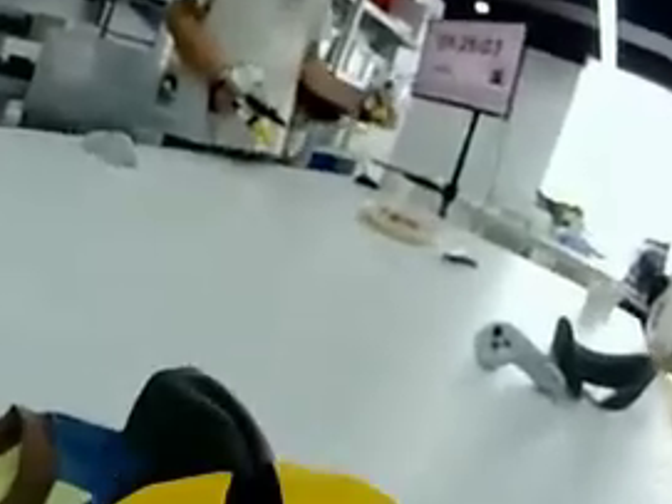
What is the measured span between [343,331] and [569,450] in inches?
10.89

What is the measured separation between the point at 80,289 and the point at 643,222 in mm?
5681

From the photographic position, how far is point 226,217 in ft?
2.639

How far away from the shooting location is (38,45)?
1964mm

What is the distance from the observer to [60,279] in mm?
411

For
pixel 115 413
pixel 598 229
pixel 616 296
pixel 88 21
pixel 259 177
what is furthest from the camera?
pixel 598 229

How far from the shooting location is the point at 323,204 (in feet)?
4.020

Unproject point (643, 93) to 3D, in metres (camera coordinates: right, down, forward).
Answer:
(3.436, -1.646, 4.873)

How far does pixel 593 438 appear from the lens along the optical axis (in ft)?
1.750

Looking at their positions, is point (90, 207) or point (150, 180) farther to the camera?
point (150, 180)

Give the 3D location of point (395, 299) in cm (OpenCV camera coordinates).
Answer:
(8.5, 6.6, 74.2)

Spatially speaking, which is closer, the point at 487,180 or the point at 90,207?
the point at 90,207

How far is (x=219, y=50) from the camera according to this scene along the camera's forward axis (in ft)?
4.080

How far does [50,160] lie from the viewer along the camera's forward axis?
2.393ft

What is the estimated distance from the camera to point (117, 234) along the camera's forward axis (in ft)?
1.847

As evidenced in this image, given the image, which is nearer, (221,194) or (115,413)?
(115,413)

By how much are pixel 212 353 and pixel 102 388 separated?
115 millimetres

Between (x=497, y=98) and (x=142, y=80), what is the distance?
1.524 metres

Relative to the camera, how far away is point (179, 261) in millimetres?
559

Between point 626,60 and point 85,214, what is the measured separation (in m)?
5.964

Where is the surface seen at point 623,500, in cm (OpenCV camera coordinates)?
(28.9, 23.6, 41.5)

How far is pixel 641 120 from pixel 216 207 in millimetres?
5551

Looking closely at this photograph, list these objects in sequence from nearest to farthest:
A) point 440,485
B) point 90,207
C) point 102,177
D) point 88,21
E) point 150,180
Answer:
point 440,485 < point 90,207 < point 102,177 < point 150,180 < point 88,21
